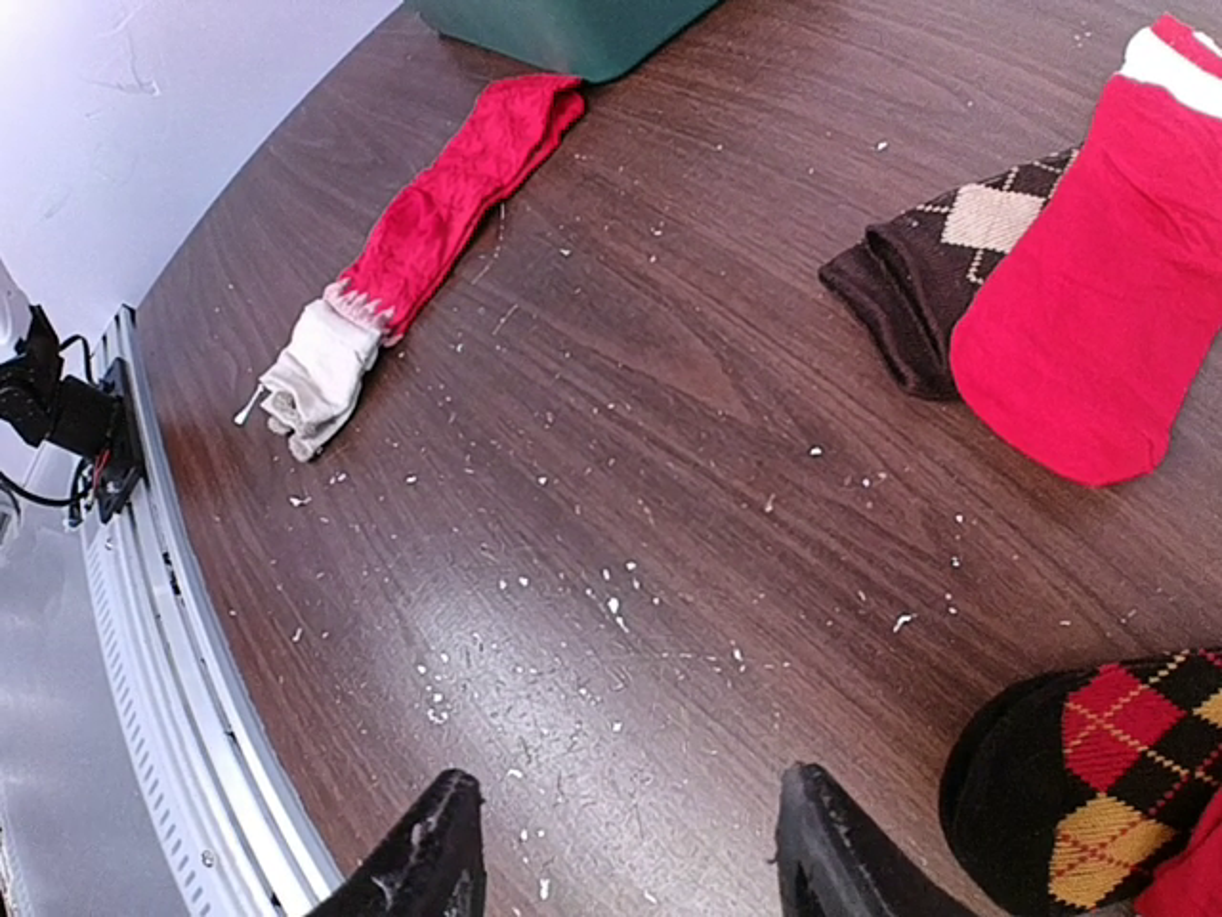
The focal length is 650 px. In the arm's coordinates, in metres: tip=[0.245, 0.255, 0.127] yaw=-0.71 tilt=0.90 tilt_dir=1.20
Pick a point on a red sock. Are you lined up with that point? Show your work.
Red sock: pixel (1079, 348)
Where the gripper would land if it went straight down: (768, 758)
Gap right in the image ≈ 0.124 m
Gap up in the image ≈ 0.115 m
Image right, in the arm's axes = (cos(yaw), sin(yaw)) = (cos(-0.71), sin(-0.71)) = (0.758, -0.652)
Image up, in the arm's axes = (-sin(yaw), cos(yaw)) = (0.652, 0.758)
Move = gap right × image right + gap up × image up = 0.124 × (0.758, -0.652) + 0.115 × (0.652, 0.758) = (0.169, 0.006) m
Target = tip + move = (0.245, 0.255) + (0.169, 0.006) = (0.414, 0.261) m
Length of the move = √(0.169² + 0.006²) = 0.169 m
Lined up (within 0.02 m)? 0.169 ≥ 0.02, so no
